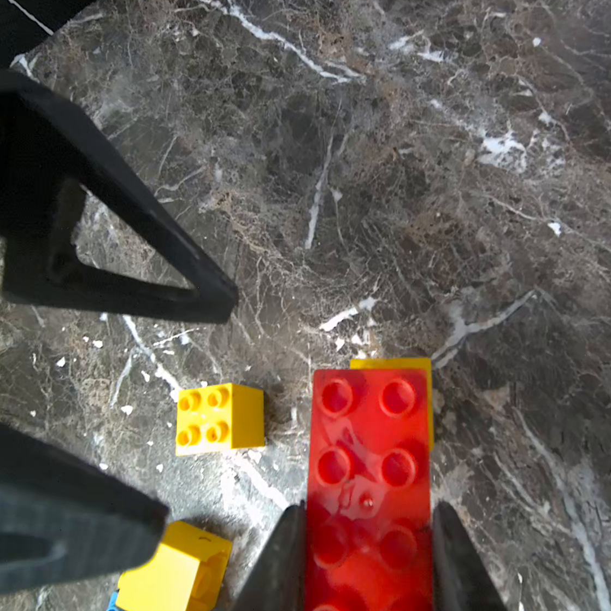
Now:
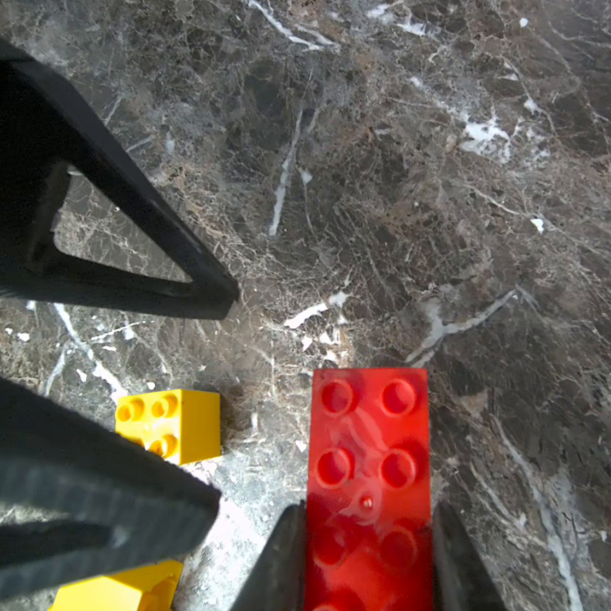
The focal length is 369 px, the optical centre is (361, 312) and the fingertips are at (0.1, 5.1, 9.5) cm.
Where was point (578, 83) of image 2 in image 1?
[591, 93]
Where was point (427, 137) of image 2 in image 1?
[446, 153]
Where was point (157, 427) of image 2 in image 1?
[212, 415]
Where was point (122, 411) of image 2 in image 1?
[182, 402]
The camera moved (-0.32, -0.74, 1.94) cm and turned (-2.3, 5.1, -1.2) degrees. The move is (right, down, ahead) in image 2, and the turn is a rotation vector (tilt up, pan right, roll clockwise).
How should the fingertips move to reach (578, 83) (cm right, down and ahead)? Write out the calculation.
In image 1: (591, 93)
Lens distortion: small
Without the rotation = (591, 93) rotated by (2.3, -5.1, 1.2) degrees = (557, 89)
Parallax in x = 557 − 578 = -21 px
Pixels from centre = 557 − 361 = 196 px
Depth = (focal length × move right − pixels from centre × move ahead) / parallax = (369 × (-0.32) − 196 × 1.94) / (-21) = (-118.08 − 380.24) / (-21) = -498.32 / (-21) = 23.7 cm
Right of the camera ≈ 14.0 cm
Down from the camera ≈ -13.8 cm
From the fingertips = (right, down, depth) − fingertips = (14.0, -13.8, 23.7) − (0.1, 5.1, 9.5) = (13.9, -18.9, 14.2) cm
Between the fingers? no
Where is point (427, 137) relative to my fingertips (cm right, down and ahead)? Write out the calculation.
In image 1: (446, 153)
Lens distortion: small
Without the rotation = (446, 153) rotated by (2.3, -5.1, 1.2) degrees = (417, 139)
Parallax in x = 417 − 427 = -10 px
Pixels from centre = 417 − 361 = 56 px
Depth = (focal length × move right − pixels from centre × move ahead) / parallax = (369 × (-0.32) − 56 × 1.94) / (-10) = (-118.08 − 108.64) / (-10) = -226.72 / (-10) = 22.7 cm
Right of the camera ≈ 4.1 cm
Down from the camera ≈ -10.1 cm
From the fingertips = (right, down, depth) − fingertips = (4.1, -10.1, 22.7) − (0.1, 5.1, 9.5) = (4.0, -15.2, 13.2) cm
Between the fingers? no
